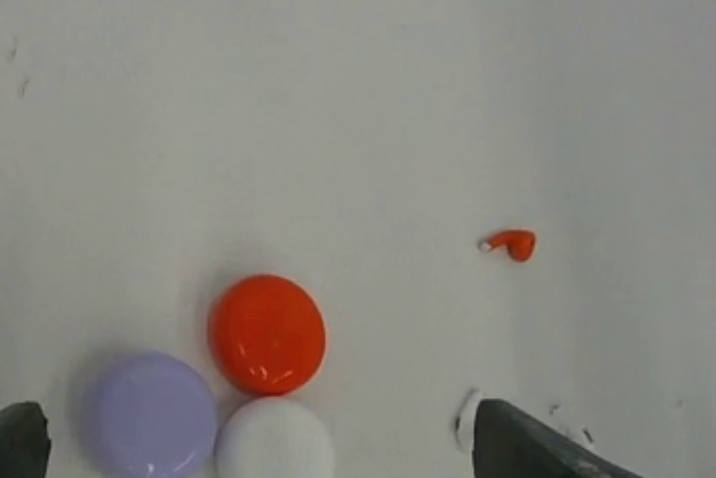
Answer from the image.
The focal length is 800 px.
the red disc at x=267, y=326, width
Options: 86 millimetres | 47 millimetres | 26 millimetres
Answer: 47 millimetres
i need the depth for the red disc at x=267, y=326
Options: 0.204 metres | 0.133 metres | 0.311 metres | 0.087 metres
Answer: 0.311 metres
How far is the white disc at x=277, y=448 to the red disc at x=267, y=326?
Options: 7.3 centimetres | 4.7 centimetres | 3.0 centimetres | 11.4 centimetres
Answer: 4.7 centimetres
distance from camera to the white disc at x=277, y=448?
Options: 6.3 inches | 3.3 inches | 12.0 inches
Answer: 12.0 inches
